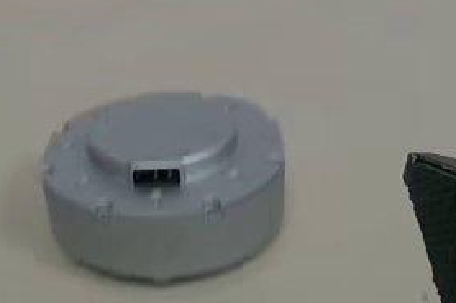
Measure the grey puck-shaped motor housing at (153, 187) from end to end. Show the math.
Real size ~ 7.7 cm
Edges: (45, 187), (282, 187)
Size in pixels = 282 - 45 = 237 px
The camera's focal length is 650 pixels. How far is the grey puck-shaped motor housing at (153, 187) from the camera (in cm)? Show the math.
Depth = focal length * real size / size in pixels = 650 * 7.7 / 237 = 21.1 cm
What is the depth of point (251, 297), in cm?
19.1
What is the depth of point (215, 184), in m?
0.202
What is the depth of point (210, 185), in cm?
20.2
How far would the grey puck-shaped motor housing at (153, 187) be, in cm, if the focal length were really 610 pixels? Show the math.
Depth = focal length * real size / size in pixels = 610 * 7.7 / 237 = 19.8 cm
